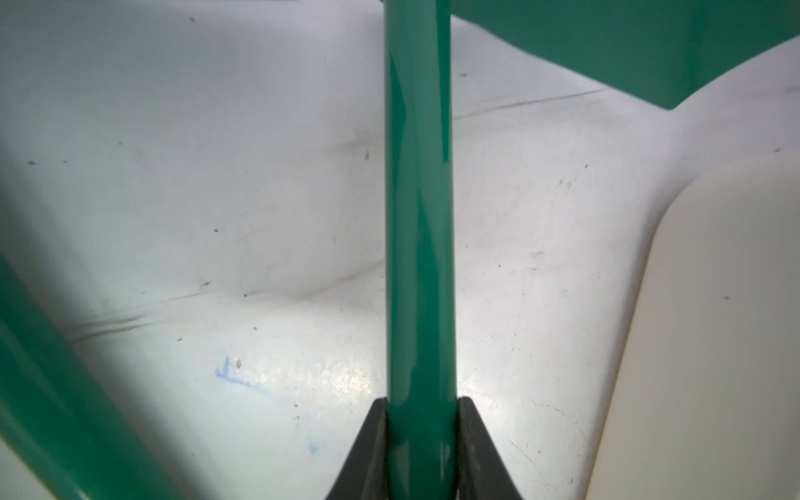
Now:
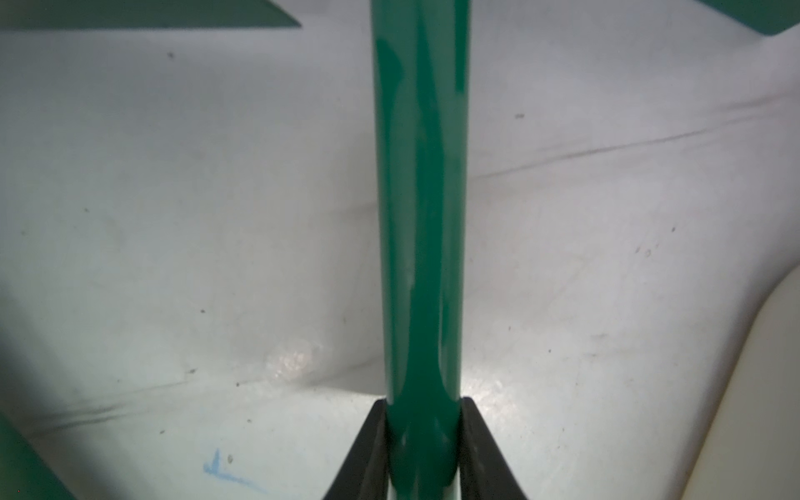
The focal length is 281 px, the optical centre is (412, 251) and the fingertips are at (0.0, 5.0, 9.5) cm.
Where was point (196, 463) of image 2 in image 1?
[208, 368]
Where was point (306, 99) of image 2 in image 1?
[302, 56]
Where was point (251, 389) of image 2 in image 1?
[257, 300]
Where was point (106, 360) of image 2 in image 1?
[131, 275]
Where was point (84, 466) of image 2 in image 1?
[110, 372]
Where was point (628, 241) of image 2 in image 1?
[553, 175]
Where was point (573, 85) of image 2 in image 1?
[502, 52]
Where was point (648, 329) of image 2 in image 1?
[574, 248]
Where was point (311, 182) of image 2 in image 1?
[306, 123]
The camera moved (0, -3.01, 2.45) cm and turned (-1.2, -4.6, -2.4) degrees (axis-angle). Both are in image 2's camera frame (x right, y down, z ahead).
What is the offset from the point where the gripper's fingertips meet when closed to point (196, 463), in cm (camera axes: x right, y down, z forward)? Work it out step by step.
In image 1: (208, 368)
Lens distortion: small
Without the rotation = (208, 368) rotated by (1.2, 4.6, 2.4) degrees = (238, 348)
Parallax in y = 348 - 463 = -115 px
Pixels from centre = 348 - 251 = 97 px
Depth = (focal length · move down - pixels from centre · move ahead) / parallax = (281 · (-3.01) - 97 · 2.45) / (-115) = (-845.81 - 237.65) / (-115) = -1083.46 / (-115) = 9.4 cm
Right of the camera ≈ -7.3 cm
Down from the camera ≈ 6.6 cm
Offset = (right, down, depth) - fingertips = (-7.3, 6.6, 9.4) - (0.0, 5.0, 9.5) = (-7.3, 1.6, -0.1) cm
Between the fingers? no
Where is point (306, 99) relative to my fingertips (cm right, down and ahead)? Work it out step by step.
In image 1: (302, 56)
Lens distortion: small, but non-square pixels can throw off triangulation
Depth by eye ≈ 7.9 cm
Right of the camera ≈ -3.0 cm
Down from the camera ≈ -4.0 cm
Offset = (right, down, depth) - fingertips = (-3.0, -4.0, 7.9) - (0.0, 5.0, 9.5) = (-3.0, -9.0, -1.6) cm
Between the fingers? no
